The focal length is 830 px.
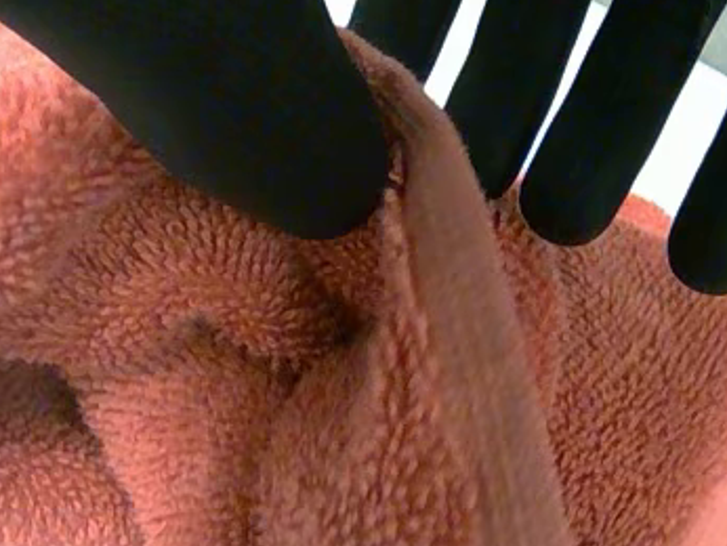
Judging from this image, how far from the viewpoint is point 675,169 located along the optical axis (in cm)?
41.9

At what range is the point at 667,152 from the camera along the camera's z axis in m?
0.434

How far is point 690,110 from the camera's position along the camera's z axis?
0.507 metres

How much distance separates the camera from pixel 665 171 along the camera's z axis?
0.412 meters

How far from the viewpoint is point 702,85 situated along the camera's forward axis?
56.5cm
